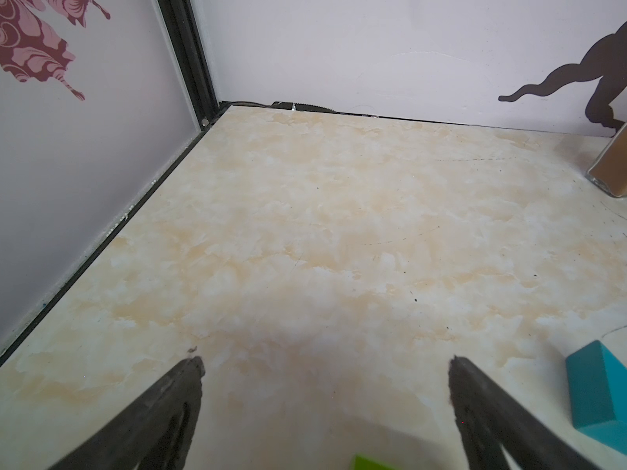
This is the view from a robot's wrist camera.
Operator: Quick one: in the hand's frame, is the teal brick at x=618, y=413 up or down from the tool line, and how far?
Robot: down 48 mm
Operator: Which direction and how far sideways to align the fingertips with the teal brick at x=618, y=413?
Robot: right 147 mm
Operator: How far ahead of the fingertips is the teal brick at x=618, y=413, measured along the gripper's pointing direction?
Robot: 13 mm
